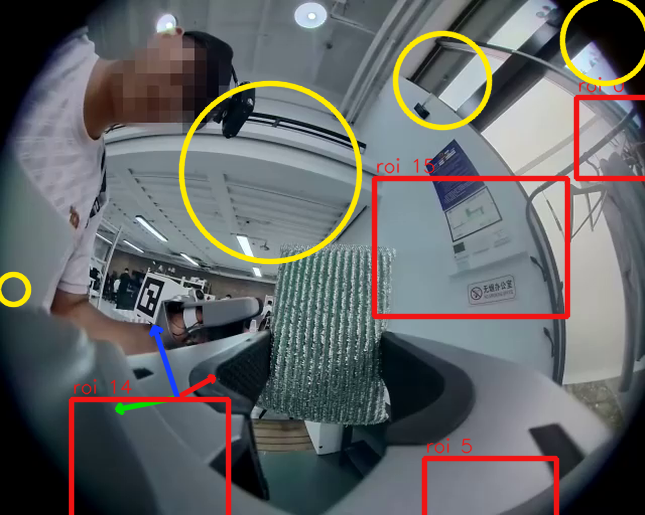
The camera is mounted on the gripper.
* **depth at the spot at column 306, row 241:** 3.22 m.
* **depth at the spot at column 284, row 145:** 1.37 m.
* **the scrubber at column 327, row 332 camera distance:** 0.08 m.
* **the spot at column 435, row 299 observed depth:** 0.80 m.
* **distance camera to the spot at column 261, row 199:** 2.08 m.
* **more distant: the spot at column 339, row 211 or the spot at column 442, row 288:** The spot at column 339, row 211.
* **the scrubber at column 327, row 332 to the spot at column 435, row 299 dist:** 1.01 m.
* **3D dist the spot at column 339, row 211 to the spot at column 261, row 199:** 1.20 m.
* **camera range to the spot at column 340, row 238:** 2.67 m.
